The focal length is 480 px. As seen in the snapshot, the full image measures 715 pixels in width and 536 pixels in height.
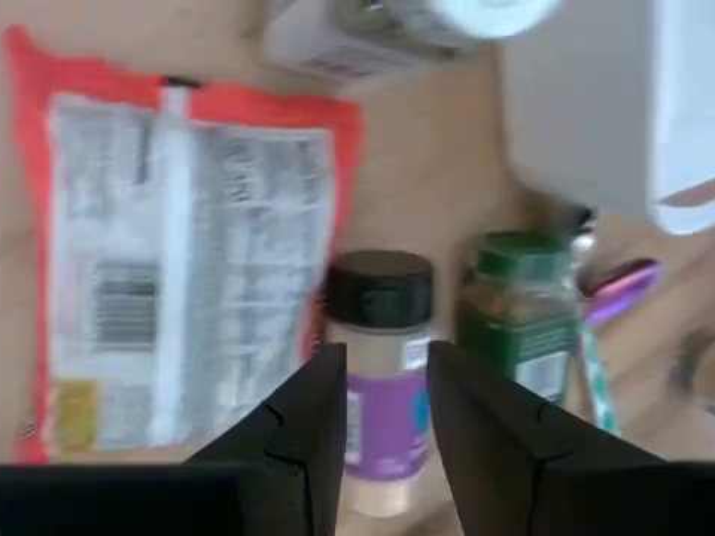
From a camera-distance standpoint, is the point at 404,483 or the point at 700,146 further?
the point at 700,146

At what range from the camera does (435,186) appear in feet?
0.762

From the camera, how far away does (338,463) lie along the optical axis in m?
0.085

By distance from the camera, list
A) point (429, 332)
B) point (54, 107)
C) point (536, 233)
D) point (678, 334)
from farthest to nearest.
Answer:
point (678, 334) → point (536, 233) → point (429, 332) → point (54, 107)

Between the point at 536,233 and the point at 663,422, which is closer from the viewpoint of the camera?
the point at 536,233

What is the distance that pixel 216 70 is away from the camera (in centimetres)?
17.8

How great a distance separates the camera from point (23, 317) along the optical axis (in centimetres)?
17.0

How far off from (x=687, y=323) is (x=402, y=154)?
0.889 ft

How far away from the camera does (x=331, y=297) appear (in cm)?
19.5

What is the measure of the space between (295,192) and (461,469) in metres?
0.117

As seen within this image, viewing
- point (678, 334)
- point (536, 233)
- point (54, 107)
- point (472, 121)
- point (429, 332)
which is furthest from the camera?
point (678, 334)

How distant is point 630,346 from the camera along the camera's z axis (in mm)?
331

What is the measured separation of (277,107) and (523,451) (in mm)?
157

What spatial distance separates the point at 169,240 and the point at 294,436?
0.108 meters

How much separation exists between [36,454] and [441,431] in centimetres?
16.5

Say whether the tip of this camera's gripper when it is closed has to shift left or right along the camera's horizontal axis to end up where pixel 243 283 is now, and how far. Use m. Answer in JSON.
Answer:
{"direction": "left", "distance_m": 0.046}

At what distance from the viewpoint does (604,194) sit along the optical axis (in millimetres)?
198

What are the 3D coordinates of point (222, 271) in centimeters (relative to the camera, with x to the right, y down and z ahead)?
(-4.6, 0.1, 16.2)

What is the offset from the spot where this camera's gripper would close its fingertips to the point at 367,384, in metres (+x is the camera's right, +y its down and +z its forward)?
(-0.002, 0.027, 0.084)

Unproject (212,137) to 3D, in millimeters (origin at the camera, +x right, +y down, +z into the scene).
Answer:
(-50, -45, 166)

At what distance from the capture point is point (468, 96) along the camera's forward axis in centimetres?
22.8

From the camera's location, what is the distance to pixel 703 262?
0.343 metres

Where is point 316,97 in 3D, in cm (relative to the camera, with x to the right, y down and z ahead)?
(-1.7, -6.9, 19.4)

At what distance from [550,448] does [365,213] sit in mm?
168

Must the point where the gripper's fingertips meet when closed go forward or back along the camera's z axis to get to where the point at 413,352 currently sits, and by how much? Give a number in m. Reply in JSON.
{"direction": "forward", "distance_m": 0.083}

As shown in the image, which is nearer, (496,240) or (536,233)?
(496,240)

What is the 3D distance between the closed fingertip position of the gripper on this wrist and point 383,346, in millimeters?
81
